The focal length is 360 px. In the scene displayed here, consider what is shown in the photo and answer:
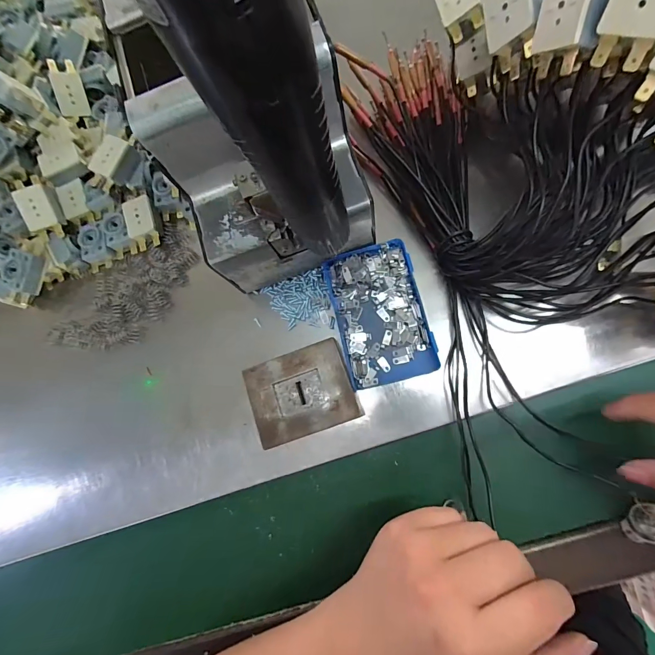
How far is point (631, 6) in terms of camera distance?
0.163 meters

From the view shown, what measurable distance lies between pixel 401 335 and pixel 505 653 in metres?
0.194

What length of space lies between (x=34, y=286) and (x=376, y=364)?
32.6 centimetres

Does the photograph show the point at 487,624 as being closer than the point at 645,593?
Yes

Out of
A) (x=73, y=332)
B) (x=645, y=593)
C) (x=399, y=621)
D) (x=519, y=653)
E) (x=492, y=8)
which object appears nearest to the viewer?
(x=519, y=653)

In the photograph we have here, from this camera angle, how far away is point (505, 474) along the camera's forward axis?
32.3cm

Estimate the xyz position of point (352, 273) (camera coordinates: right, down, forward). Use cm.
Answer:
(2.1, -4.6, 30.7)

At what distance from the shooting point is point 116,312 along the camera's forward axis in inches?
13.39

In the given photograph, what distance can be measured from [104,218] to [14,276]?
9.4 cm

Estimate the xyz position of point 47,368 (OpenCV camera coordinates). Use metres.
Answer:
(-0.387, 0.057, 0.499)

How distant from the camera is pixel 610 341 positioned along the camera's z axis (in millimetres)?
311

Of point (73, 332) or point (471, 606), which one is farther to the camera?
point (73, 332)

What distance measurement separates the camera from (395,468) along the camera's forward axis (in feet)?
0.990

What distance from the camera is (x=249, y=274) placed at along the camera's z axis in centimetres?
28.7

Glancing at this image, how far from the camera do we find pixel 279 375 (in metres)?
0.283

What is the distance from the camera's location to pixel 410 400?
287mm

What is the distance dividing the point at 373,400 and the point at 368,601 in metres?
0.128

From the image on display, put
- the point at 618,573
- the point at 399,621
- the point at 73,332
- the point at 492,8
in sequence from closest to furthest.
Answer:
the point at 399,621, the point at 492,8, the point at 618,573, the point at 73,332

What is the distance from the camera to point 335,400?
0.894 feet

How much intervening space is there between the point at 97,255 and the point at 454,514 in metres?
0.374

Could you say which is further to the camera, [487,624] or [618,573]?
[618,573]

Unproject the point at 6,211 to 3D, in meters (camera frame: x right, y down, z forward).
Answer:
(-0.309, -0.112, 0.348)

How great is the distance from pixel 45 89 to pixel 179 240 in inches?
8.56
